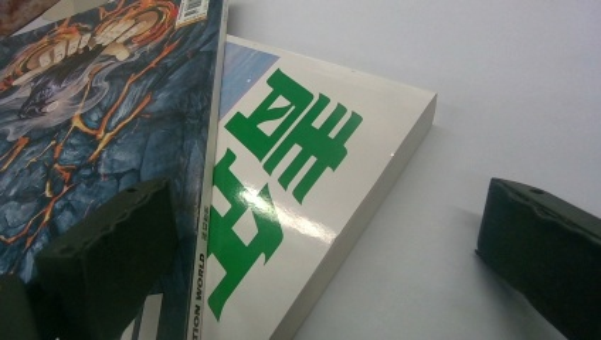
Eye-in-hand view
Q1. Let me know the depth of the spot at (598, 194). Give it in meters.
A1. Looking through the camera, the spot at (598, 194) is about 0.095 metres away.

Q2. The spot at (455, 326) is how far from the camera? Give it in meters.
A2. The range from the camera to the spot at (455, 326) is 0.086 metres.

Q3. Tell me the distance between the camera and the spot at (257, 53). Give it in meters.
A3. Looking through the camera, the spot at (257, 53) is about 0.151 metres away.

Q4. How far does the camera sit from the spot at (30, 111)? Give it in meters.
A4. The image puts the spot at (30, 111) at a depth of 0.165 metres.

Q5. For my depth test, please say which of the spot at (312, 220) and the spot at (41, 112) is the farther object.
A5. Of the spot at (312, 220) and the spot at (41, 112), the one farther from the camera is the spot at (41, 112).

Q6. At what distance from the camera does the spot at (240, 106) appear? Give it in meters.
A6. The camera depth at the spot at (240, 106) is 0.133 metres.

